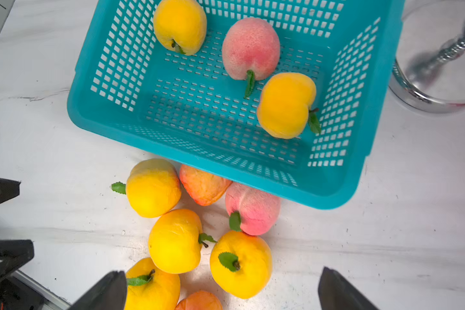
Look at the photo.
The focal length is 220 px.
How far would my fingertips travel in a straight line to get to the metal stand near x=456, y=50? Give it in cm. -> About 39.5 cm
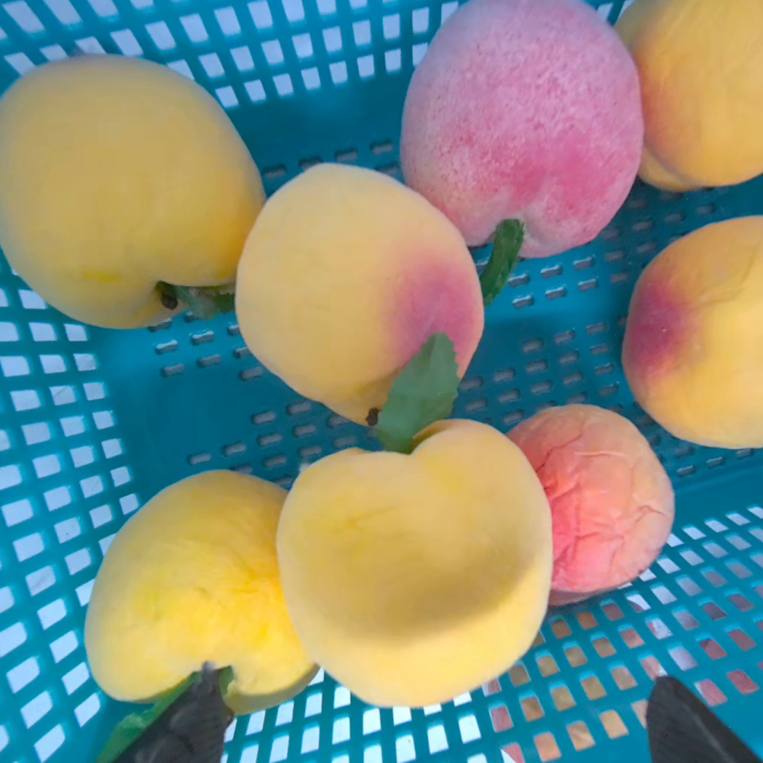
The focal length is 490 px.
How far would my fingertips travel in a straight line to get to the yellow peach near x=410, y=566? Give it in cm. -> About 2.5 cm
